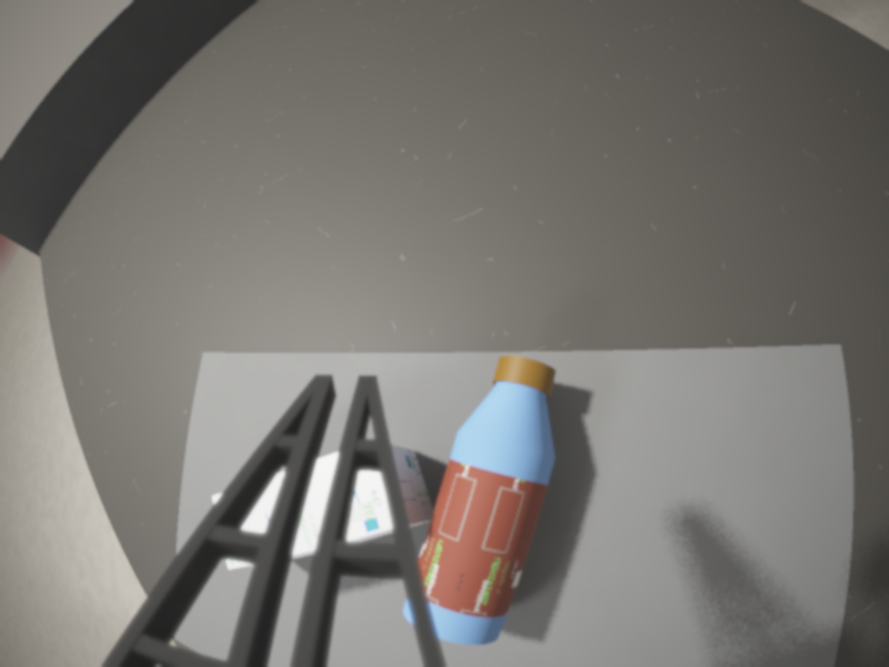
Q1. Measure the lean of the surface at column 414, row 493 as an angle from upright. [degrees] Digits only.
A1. 0

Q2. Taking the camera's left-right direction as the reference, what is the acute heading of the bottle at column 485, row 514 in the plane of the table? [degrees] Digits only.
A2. 73

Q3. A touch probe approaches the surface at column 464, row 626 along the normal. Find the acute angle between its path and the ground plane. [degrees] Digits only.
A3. 66

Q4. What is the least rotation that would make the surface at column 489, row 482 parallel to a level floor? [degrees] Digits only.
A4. 3

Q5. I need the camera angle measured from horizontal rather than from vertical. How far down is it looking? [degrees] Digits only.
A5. 65

